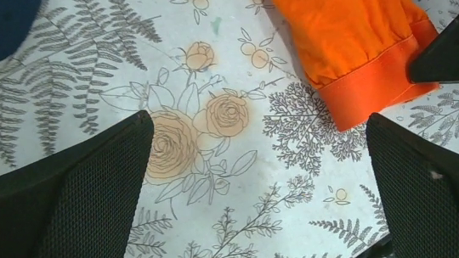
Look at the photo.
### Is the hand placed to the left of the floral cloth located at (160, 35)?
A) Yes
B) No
B) No

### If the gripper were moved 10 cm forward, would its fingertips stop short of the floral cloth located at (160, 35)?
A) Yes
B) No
B) No

